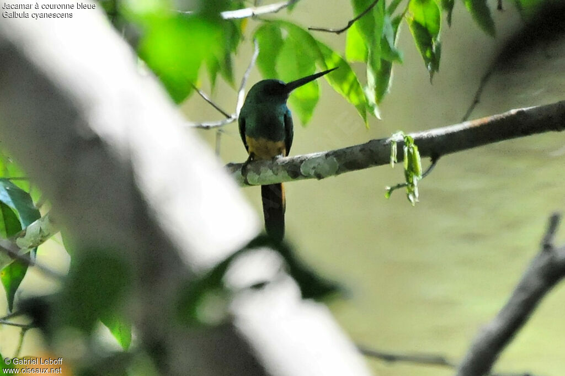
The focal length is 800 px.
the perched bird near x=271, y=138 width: 5.1 centimetres
